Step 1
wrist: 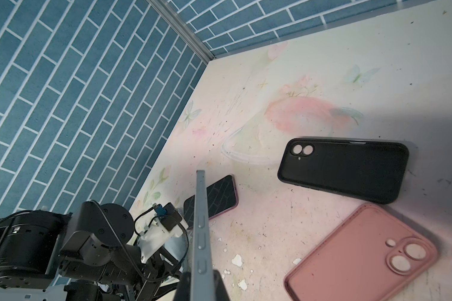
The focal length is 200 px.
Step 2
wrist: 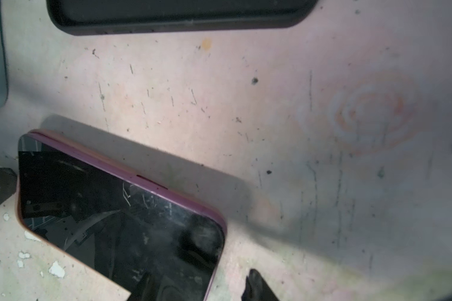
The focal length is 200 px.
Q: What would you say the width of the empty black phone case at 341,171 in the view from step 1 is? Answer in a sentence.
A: The span of the empty black phone case at 341,171 in the view from step 1 from edge to edge is 7.7 cm.
